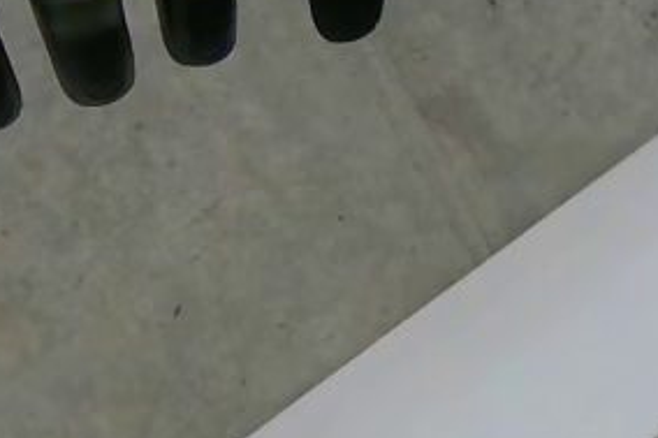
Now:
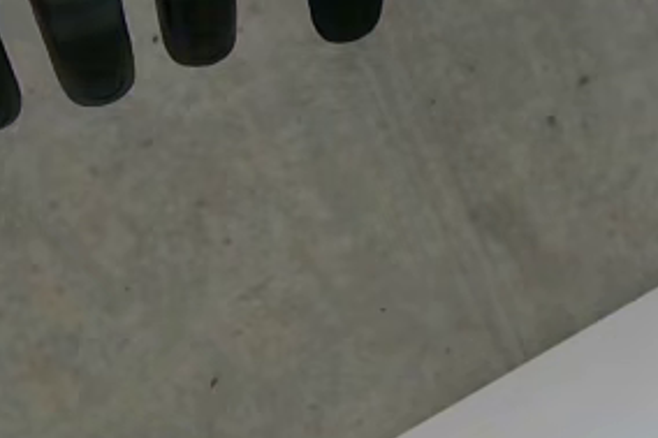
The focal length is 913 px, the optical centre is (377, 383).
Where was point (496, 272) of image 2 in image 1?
[453, 166]
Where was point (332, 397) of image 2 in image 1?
[300, 313]
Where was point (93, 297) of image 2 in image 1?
[41, 237]
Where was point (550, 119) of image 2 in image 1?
[490, 0]
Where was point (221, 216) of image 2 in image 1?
[162, 138]
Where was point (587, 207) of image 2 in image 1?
[538, 89]
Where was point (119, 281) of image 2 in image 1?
[65, 217]
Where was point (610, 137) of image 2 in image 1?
[554, 13]
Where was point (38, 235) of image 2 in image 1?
out of view
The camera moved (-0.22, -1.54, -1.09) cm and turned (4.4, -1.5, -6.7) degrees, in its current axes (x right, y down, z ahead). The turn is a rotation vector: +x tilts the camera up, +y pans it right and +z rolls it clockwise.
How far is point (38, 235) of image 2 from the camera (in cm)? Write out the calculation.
In image 1: out of view, so can't triangulate
Estimated depth ≈ 58.3 cm
